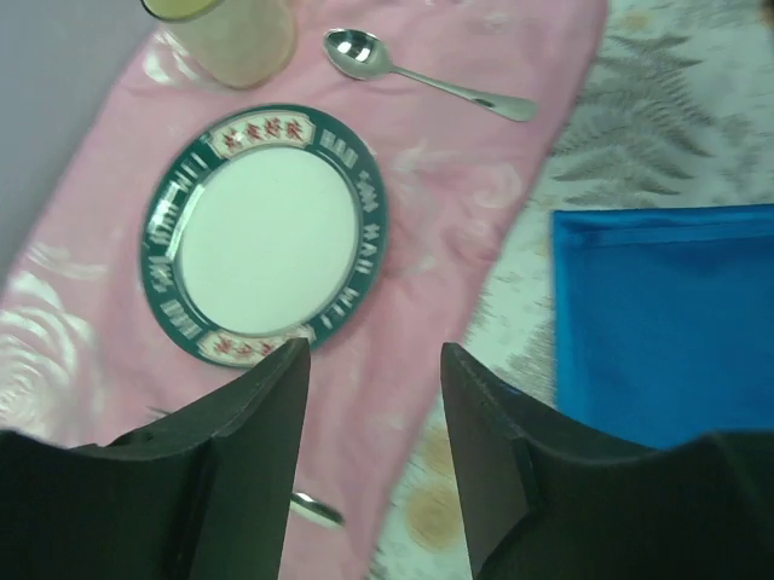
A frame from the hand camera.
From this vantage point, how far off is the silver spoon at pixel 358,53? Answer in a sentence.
The distance from the camera to the silver spoon at pixel 358,53 is 355 mm.
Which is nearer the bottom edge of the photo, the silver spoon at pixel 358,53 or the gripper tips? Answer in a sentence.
The gripper tips are nearer the bottom of the photo than the silver spoon at pixel 358,53.
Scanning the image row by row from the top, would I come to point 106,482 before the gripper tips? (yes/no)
No.
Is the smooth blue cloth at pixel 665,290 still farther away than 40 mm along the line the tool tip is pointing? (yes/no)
yes
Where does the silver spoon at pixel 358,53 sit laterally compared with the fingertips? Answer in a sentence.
Measured left/right from the fingertips, the silver spoon at pixel 358,53 sits 15 mm left.
